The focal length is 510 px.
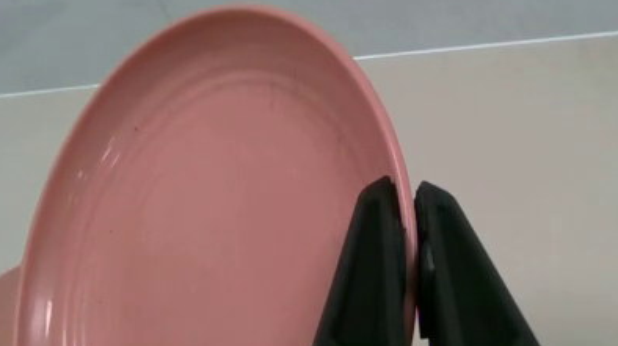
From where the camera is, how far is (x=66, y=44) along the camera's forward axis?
0.858 m

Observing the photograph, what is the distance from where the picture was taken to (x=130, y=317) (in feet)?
0.607

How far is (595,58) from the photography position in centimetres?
53.4

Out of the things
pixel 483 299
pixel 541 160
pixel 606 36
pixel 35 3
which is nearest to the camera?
pixel 483 299

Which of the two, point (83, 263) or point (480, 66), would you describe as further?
point (480, 66)

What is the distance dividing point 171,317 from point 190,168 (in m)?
0.051

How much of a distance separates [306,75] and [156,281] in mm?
89

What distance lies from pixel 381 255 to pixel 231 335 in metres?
0.082

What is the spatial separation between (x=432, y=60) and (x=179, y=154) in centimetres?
51.0

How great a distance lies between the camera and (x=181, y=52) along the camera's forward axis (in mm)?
181

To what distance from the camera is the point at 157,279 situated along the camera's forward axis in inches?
7.17

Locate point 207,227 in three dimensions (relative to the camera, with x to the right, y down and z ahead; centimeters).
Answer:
(-3.3, 1.9, 17.3)

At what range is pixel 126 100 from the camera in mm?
194

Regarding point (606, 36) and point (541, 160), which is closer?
point (541, 160)

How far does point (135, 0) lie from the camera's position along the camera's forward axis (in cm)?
76.4

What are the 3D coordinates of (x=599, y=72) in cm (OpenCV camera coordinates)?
(30.5, -10.6, 51.2)

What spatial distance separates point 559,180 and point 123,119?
0.351 meters

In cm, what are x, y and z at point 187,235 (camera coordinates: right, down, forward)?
(-4.1, 2.2, 17.8)

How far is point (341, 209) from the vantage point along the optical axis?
0.461 feet

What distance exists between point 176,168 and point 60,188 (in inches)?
1.93

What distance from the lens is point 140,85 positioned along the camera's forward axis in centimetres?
19.1

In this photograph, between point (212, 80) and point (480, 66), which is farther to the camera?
point (480, 66)

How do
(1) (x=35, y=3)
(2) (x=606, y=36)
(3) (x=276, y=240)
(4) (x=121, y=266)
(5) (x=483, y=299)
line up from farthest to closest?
(1) (x=35, y=3)
(2) (x=606, y=36)
(4) (x=121, y=266)
(3) (x=276, y=240)
(5) (x=483, y=299)
